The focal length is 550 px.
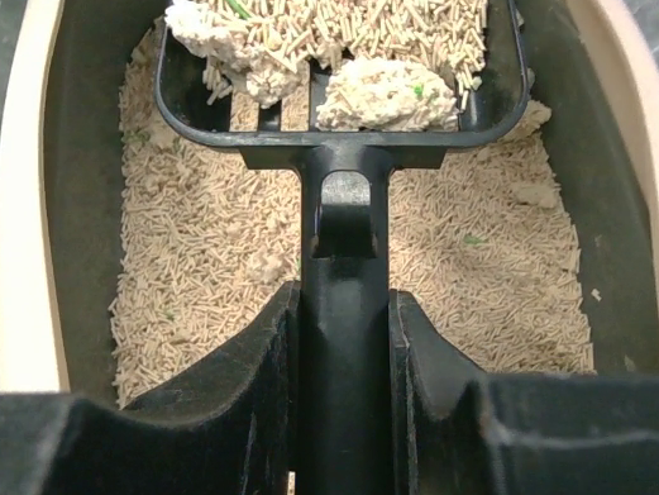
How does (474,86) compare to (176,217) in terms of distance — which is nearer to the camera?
(474,86)

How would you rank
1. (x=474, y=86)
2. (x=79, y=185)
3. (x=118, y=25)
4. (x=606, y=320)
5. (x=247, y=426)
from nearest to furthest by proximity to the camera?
(x=247, y=426) < (x=474, y=86) < (x=79, y=185) < (x=606, y=320) < (x=118, y=25)

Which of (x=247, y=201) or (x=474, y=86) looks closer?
(x=474, y=86)

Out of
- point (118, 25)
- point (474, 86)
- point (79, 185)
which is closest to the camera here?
point (474, 86)

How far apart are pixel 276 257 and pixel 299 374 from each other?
0.156 metres

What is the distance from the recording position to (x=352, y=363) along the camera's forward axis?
4.80 inches

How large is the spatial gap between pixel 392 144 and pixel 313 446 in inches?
2.93

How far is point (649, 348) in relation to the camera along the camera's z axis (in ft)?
0.737

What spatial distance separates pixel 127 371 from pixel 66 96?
122 mm

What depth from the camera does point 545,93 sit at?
287mm

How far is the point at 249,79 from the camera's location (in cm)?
16.6

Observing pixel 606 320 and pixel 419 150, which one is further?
pixel 606 320

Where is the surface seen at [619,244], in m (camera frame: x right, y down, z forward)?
(0.133, -0.001, 0.241)

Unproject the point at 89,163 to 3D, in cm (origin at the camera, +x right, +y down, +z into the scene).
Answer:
(-10.7, -3.7, 25.3)

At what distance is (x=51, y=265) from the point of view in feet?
0.622

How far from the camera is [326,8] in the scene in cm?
16.7

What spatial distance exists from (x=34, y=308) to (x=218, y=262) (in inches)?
4.00

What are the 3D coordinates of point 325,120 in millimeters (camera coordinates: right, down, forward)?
(-1, -38, 163)

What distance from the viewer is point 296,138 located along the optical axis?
14.2 centimetres

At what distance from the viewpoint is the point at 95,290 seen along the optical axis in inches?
9.96

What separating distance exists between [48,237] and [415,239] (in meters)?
0.167

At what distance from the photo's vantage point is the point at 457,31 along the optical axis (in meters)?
0.168

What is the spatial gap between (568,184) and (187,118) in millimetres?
206
